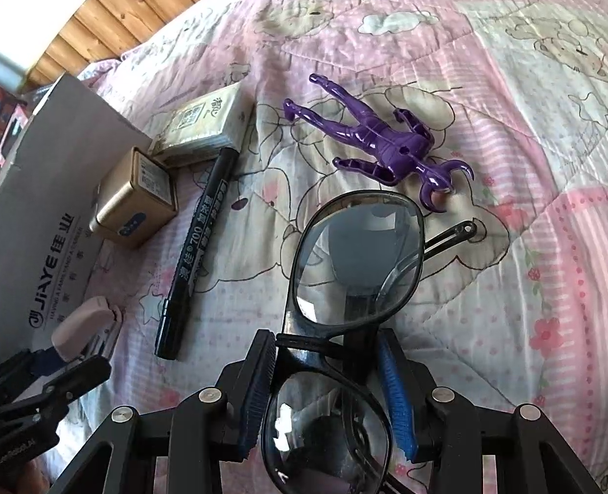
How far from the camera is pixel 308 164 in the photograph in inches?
6.41

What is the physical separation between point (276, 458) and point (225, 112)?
19.7 centimetres

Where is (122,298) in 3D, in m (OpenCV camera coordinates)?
(-0.137, 0.037, 0.196)

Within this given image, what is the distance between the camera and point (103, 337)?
0.192 meters

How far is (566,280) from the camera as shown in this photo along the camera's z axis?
9.0 cm

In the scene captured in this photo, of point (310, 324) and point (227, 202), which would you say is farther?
point (227, 202)

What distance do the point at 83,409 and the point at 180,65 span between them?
15.68 inches

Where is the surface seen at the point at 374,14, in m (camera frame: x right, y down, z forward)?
(0.058, -0.205, 0.203)

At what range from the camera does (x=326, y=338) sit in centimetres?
10.9

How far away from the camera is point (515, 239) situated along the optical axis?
10.6 centimetres

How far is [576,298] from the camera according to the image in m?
0.085

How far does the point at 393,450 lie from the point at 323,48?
266 mm

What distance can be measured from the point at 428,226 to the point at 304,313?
6.5 centimetres

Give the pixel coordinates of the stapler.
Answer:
[84,321]

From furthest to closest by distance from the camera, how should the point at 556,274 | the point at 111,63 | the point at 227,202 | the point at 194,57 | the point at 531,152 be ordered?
the point at 111,63
the point at 194,57
the point at 227,202
the point at 531,152
the point at 556,274

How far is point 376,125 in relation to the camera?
0.138 meters

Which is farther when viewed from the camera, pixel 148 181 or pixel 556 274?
pixel 148 181

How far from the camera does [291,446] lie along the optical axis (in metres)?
0.108
